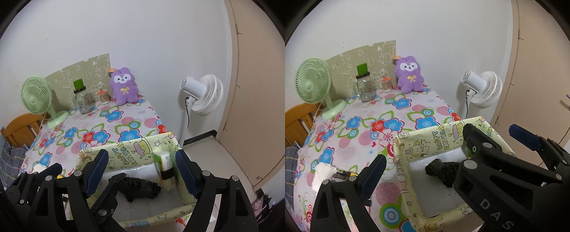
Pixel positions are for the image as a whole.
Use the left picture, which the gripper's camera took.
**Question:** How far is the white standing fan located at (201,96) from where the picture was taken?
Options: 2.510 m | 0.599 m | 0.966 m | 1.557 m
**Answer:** 0.599 m

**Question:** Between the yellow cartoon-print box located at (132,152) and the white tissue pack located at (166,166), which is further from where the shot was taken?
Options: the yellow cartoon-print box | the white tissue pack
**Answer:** the yellow cartoon-print box

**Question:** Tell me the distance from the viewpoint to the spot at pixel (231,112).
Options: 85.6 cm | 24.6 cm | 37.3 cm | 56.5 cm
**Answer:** 85.6 cm

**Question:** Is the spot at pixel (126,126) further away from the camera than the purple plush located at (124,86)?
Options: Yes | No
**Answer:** No

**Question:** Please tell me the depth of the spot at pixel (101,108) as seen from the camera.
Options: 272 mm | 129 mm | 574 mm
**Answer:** 574 mm

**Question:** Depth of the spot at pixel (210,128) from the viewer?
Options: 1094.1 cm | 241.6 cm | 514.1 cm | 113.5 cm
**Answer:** 113.5 cm

